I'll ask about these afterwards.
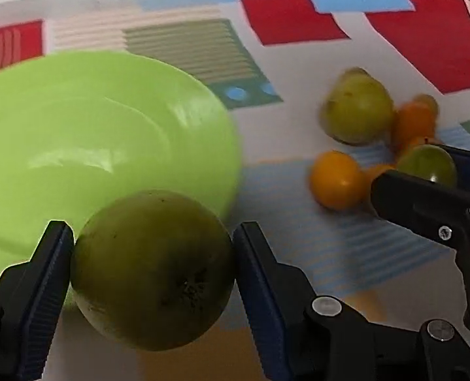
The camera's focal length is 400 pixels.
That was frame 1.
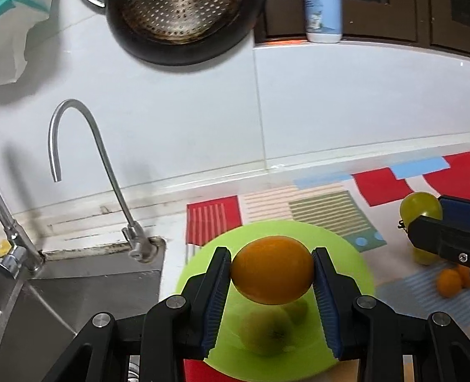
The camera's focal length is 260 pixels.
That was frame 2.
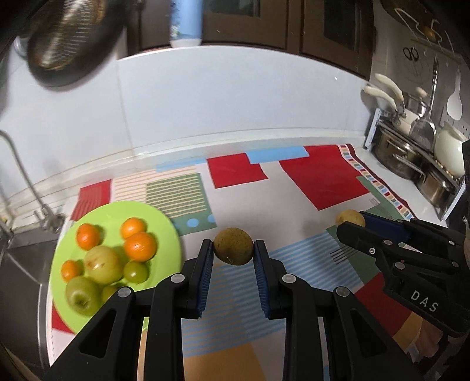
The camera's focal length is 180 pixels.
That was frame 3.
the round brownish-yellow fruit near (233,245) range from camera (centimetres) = 11.3
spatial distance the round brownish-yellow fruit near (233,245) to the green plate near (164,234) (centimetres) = 14.4
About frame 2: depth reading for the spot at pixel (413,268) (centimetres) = 25.5
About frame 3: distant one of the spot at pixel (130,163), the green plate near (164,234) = spot at pixel (130,163)
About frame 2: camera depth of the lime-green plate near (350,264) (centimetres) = 27.0
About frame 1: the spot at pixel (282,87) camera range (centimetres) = 32.4
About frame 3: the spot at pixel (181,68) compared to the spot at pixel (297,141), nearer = spot at pixel (181,68)
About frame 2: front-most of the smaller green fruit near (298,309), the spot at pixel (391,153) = smaller green fruit near (298,309)
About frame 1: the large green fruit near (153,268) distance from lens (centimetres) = 10.1
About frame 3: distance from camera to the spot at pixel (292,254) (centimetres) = 22.6
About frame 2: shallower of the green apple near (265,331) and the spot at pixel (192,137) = green apple near (265,331)
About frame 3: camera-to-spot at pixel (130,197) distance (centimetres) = 29.5
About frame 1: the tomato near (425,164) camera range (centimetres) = 16.5
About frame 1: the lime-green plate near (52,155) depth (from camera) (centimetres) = 24.4
